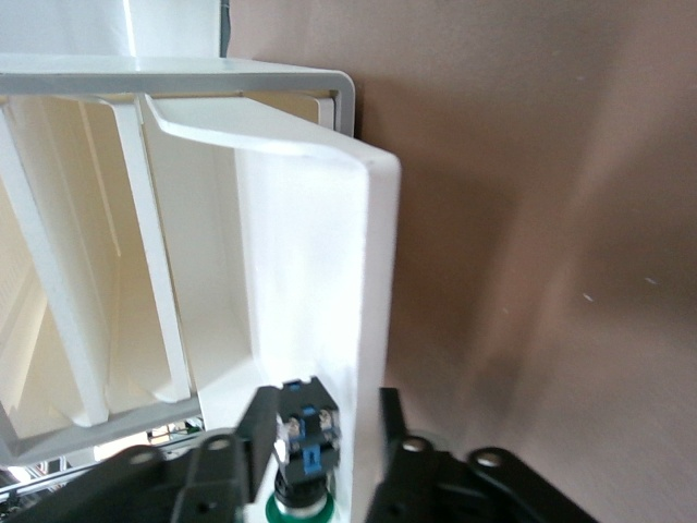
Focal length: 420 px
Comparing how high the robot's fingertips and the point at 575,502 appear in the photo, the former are higher.
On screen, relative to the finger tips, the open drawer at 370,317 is higher.
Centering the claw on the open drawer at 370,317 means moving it 2cm to the right and 5cm up.
